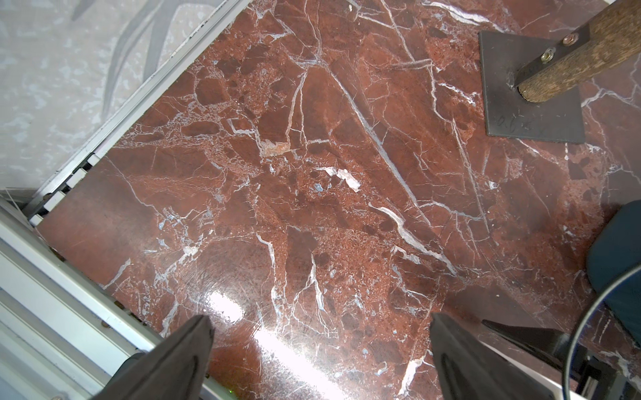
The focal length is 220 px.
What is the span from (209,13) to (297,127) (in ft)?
0.596

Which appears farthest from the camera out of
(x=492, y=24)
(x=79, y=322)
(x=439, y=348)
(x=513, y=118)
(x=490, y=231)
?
(x=492, y=24)

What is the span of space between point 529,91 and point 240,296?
1.380 ft

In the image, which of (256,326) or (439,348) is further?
(256,326)

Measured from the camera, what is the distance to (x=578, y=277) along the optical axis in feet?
0.907

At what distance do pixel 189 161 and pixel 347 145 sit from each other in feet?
0.582

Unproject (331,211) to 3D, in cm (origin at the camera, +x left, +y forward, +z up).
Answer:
(-1.4, 25.4, -1.3)

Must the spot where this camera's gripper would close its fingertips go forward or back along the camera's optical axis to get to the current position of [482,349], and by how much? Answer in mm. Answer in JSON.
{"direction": "back", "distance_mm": 25}

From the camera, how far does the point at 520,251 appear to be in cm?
27.3

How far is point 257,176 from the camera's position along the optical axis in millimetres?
250

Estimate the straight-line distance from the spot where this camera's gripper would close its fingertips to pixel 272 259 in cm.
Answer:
15.3

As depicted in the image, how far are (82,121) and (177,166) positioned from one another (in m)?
0.136

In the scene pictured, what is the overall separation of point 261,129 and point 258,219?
3.78 inches

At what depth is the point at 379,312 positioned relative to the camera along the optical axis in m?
0.244

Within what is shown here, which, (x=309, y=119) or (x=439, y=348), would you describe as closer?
(x=439, y=348)

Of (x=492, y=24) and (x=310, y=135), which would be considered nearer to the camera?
(x=310, y=135)

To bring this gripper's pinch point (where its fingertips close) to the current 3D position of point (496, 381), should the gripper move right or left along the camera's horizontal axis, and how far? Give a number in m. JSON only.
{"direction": "right", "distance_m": 0.047}

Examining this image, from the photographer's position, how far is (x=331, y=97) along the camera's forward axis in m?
0.273

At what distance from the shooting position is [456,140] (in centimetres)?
28.4

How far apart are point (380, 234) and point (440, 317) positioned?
6.69 inches

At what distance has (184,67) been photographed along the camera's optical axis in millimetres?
259

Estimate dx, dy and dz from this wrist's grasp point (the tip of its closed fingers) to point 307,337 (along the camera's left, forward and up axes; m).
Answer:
(0.012, 0.138, -0.084)

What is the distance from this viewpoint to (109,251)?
0.733 feet

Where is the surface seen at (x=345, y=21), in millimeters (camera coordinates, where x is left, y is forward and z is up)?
(-35, 290, 216)

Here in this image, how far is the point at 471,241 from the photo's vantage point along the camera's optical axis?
0.879 feet

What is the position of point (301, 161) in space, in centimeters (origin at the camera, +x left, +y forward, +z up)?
(2.0, 25.8, 4.0)

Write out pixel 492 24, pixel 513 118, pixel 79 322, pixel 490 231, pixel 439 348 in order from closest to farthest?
pixel 439 348 < pixel 79 322 < pixel 490 231 < pixel 513 118 < pixel 492 24
